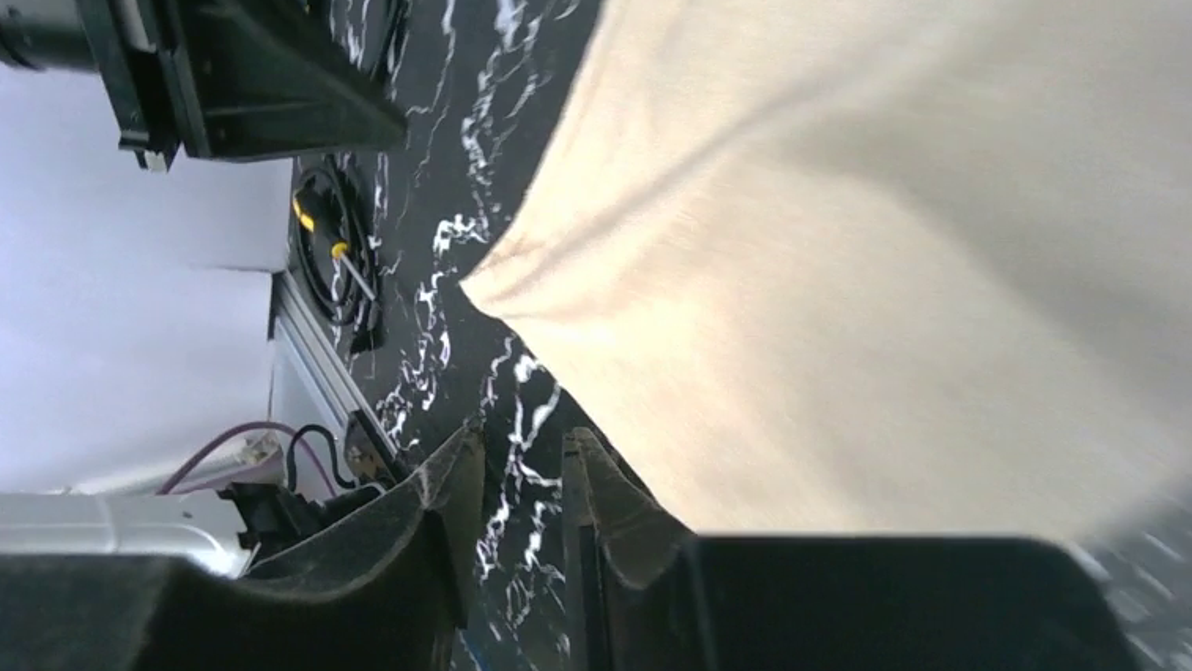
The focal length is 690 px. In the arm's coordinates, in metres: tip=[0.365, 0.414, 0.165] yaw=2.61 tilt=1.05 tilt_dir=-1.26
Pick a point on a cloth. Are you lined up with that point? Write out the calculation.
Cloth: pixel (851, 265)
Spot straight below the gripper: (855, 342)
Offset right in the picture ≈ -0.004 m
Offset up in the picture ≈ 0.027 m
Picture right, in the arm's axes = (cos(yaw), sin(yaw)) = (cos(2.61), sin(2.61)) = (-0.862, 0.507)
Picture up, in the arm's axes = (-sin(yaw), cos(yaw)) = (-0.507, -0.862)
Move = offset right × picture right + offset up × picture up = -0.004 × (-0.862, 0.507) + 0.027 × (-0.507, -0.862) = (-0.010, -0.025) m
New position = tip + move = (0.365, 0.414) + (-0.010, -0.025) = (0.355, 0.389) m
Length of the move = √((-0.010)² + (-0.025)²) = 0.027 m
Lined up (within 0.02 m)? 0.027 ≥ 0.02, so no
